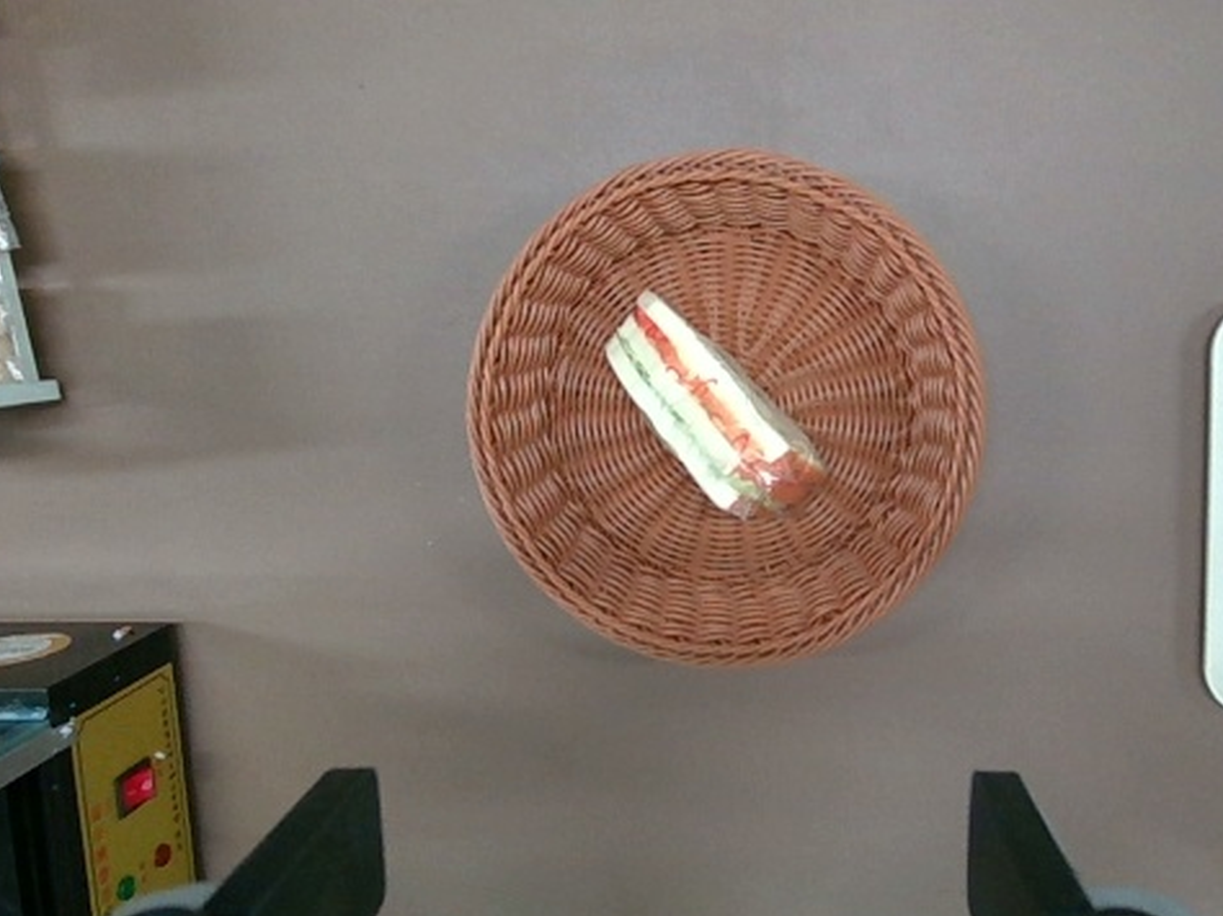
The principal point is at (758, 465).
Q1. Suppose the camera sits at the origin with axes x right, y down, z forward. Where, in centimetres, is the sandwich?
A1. (-2.3, -3.2, 51.6)

